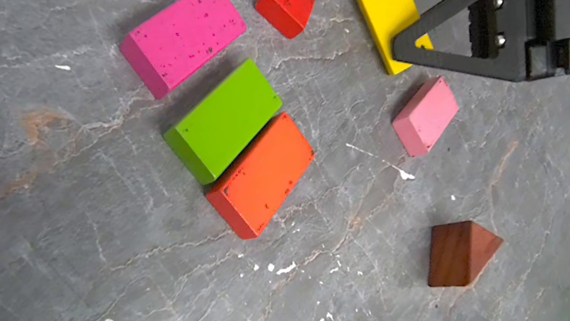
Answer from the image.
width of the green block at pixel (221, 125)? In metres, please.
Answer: It's about 0.029m across.
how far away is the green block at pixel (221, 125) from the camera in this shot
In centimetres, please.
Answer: I'd estimate 20.9cm.
